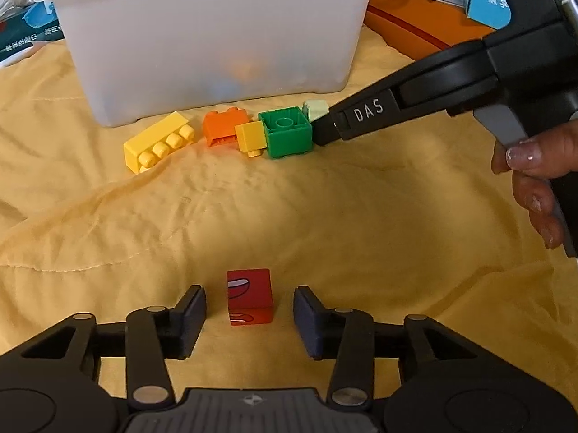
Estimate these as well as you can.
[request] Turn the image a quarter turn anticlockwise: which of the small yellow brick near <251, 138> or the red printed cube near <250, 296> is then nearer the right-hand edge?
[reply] the red printed cube
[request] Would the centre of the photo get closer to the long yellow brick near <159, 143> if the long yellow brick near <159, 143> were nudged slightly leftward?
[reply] no
